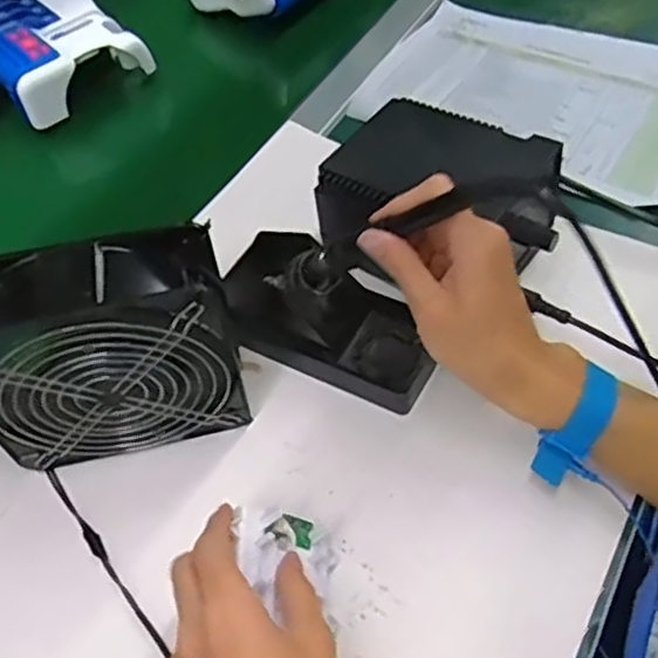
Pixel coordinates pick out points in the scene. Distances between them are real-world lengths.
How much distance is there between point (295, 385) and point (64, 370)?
0.533 ft

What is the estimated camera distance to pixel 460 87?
2.210 ft

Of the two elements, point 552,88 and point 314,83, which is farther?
point 314,83

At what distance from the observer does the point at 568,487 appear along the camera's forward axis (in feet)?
1.422

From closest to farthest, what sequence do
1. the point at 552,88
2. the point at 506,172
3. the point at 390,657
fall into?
the point at 390,657 < the point at 506,172 < the point at 552,88

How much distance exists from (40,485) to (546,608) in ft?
1.043

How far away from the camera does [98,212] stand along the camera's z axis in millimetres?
750

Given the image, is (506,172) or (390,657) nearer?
(390,657)

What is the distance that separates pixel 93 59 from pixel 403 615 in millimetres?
574

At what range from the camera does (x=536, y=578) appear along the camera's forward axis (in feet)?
1.381

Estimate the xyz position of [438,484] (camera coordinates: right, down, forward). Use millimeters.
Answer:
(68, 96, 450)

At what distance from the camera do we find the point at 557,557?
423 mm

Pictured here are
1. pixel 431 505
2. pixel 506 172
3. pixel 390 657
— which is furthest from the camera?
pixel 506 172

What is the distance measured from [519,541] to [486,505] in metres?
0.027

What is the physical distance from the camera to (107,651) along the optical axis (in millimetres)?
408

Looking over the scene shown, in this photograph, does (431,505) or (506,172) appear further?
(506,172)

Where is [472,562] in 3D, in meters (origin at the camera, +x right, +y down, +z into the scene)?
(0.084, 0.137, 0.428)

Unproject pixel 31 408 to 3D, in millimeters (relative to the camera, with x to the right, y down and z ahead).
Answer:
(-168, 45, 413)

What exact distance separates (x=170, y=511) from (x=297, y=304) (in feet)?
0.501

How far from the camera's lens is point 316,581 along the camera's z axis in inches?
16.31

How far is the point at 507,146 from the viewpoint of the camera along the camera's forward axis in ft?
1.699

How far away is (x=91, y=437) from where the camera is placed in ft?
1.469

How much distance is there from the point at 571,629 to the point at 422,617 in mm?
83
